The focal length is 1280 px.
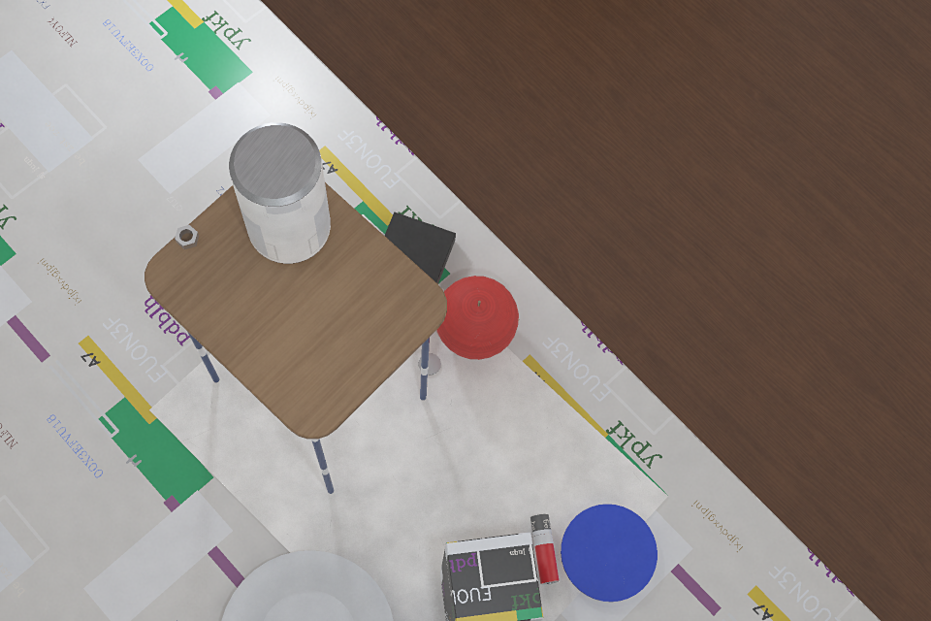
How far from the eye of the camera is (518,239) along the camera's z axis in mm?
2164

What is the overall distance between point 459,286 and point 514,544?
0.305 meters

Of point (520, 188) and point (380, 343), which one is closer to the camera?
point (380, 343)

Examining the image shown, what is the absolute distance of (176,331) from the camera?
4.288 feet

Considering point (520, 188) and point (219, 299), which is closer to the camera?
point (219, 299)

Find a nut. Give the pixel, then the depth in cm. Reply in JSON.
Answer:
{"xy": [185, 231], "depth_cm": 102.2}

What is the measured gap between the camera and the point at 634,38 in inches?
90.51

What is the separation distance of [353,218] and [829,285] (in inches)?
52.24

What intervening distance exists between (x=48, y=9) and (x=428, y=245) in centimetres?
50.8

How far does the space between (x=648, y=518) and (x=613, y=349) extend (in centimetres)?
85.7

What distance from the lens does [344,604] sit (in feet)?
4.007

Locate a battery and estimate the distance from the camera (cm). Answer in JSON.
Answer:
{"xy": [544, 549], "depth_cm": 123.3}

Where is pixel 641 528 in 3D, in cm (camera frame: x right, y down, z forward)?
(17.2, 21.3, 125.7)

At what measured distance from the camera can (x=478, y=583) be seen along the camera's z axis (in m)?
1.039

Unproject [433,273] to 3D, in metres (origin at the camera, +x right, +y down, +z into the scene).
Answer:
(-0.033, -0.038, 1.316)

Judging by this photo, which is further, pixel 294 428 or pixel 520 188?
pixel 520 188

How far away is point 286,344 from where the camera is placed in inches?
39.36

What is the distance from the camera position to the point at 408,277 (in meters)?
1.022

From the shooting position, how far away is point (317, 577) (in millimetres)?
1223
